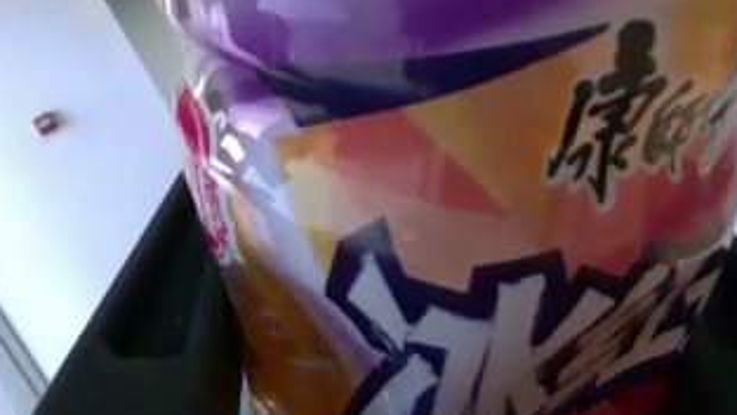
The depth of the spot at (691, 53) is 0.063 m.
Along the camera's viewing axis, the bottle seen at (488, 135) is 0.063 m out.
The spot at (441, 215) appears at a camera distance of 0.067 m.
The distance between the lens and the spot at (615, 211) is 0.068 m.
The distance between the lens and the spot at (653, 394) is 0.084 m.
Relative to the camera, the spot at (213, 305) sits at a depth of 0.086 m.
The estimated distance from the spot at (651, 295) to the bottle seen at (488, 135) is 0.026 m.
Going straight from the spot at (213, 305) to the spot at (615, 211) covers 0.044 m.
